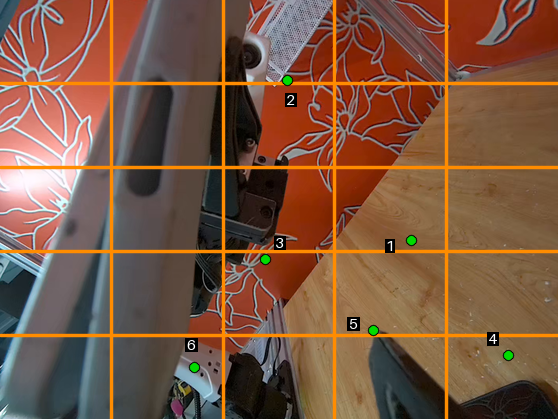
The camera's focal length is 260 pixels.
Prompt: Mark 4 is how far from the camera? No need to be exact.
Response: 12 inches

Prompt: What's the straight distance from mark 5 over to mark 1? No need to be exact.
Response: 6 inches

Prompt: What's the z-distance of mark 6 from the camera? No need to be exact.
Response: 17 inches

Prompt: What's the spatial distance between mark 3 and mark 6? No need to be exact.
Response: 15 inches

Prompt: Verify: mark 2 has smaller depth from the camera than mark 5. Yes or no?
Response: no

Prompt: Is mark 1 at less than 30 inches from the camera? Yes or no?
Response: yes

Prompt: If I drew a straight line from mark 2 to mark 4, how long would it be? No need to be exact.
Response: 25 inches

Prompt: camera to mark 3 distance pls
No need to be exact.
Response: 31 inches

